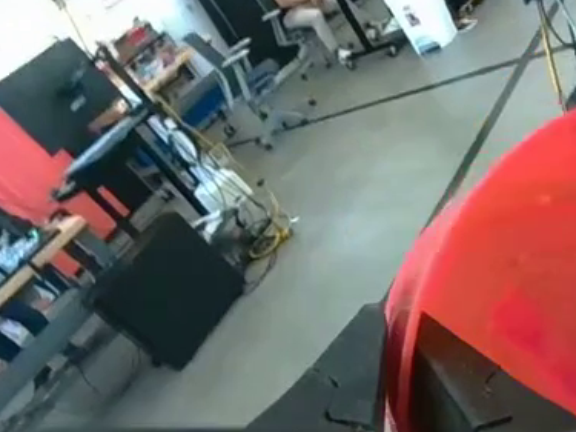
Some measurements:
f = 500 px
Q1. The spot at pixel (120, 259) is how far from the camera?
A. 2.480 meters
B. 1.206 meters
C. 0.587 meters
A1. A

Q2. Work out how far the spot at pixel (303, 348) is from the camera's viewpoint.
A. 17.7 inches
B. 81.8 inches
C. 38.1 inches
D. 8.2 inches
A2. B

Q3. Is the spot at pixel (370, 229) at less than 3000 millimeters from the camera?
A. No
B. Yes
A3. B

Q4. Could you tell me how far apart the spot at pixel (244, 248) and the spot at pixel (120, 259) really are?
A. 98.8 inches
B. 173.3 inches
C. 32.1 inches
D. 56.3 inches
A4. C

